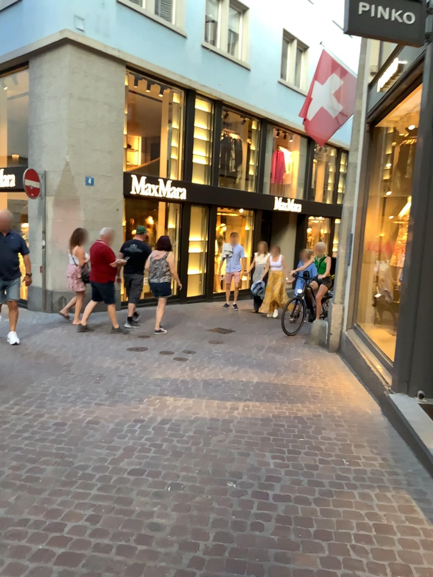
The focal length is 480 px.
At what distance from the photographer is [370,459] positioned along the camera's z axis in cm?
318

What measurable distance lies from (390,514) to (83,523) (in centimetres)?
155

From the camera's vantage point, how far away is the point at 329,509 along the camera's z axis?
2.52m

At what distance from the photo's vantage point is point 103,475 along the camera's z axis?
9.16 feet

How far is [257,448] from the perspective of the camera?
329cm

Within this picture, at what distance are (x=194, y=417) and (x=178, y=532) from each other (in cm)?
160

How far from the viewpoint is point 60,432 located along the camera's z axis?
11.1 feet

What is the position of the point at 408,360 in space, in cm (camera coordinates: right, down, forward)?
(161, 66, 403)

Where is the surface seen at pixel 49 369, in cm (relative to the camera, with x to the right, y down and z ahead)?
(-170, 90, 496)

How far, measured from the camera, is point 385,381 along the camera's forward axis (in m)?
4.55

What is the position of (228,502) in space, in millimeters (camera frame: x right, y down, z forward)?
(64, 1165, 2551)

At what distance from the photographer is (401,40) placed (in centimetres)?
377

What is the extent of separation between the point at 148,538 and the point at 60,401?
83.0 inches

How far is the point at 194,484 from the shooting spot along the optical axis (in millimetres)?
2732

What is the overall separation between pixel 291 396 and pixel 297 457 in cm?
138

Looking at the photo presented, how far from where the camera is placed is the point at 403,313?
4.11 meters
